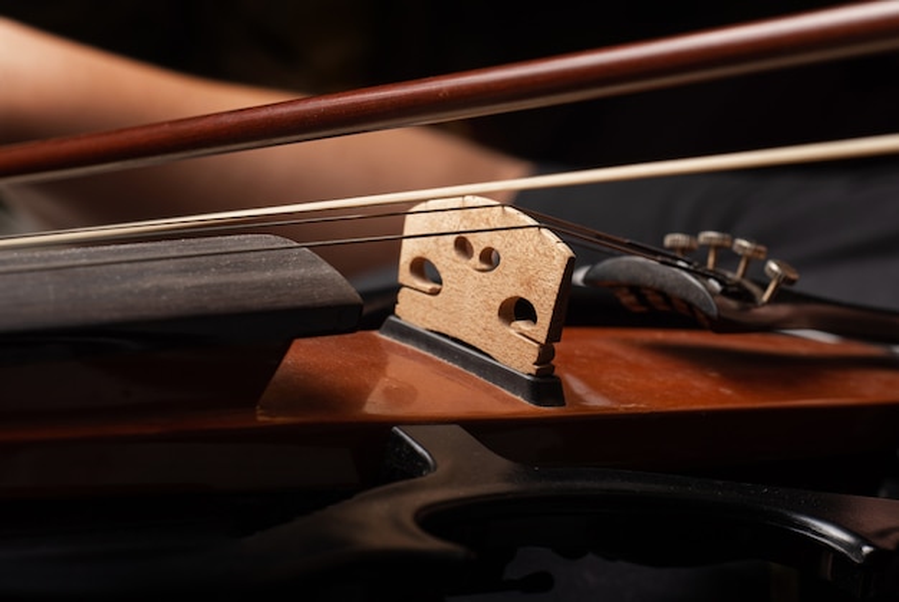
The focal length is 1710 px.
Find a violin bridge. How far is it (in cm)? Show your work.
Pixel: (486, 279)
Edge pixels: (407, 217), (559, 336)
Apparent size = √((559 − 407)² + (336 − 217)²) = 193 px
Real size ≈ 3.7 cm
Depth = focal length × real size / apparent size = 1710 × 3.7 / 193 = 32.8 cm
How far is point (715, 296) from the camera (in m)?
0.366
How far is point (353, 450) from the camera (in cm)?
29.4
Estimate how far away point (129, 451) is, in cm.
27.9
